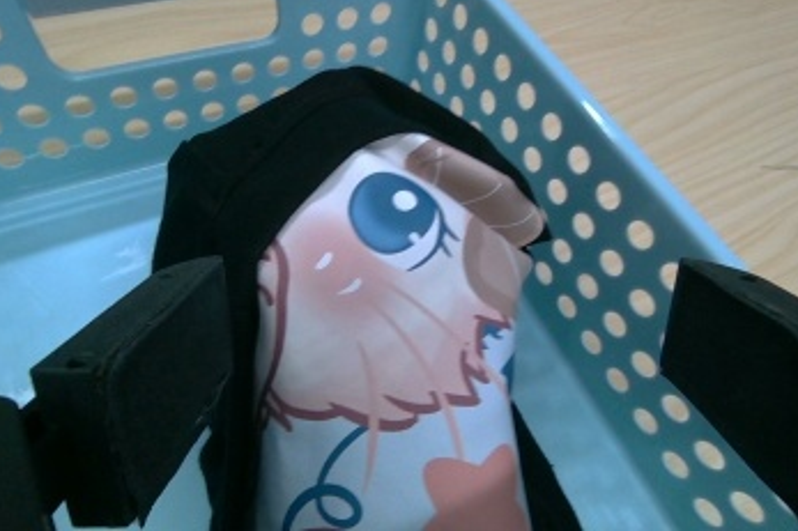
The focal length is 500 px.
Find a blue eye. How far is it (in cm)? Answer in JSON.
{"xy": [399, 226], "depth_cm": 11.0}
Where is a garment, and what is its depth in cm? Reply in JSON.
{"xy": [251, 168], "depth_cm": 11.4}
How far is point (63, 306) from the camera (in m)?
0.18
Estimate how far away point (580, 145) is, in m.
0.15
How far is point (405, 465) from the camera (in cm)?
9.0
